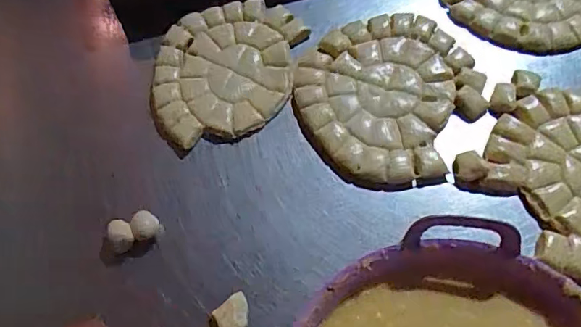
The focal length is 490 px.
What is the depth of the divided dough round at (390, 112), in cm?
64.1
